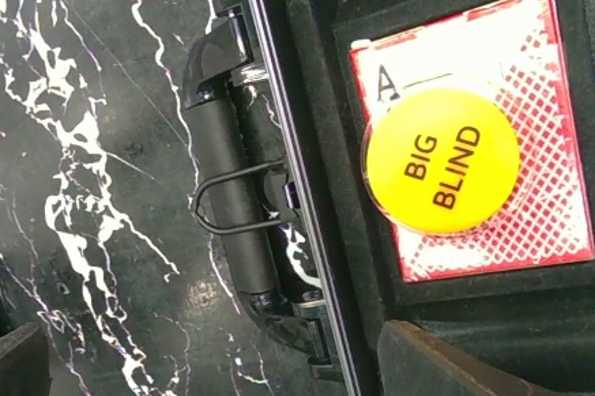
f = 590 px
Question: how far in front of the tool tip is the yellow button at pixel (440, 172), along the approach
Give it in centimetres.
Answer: 6.5

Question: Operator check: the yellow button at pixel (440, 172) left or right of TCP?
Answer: right

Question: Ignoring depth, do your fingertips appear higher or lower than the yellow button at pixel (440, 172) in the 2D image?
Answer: lower

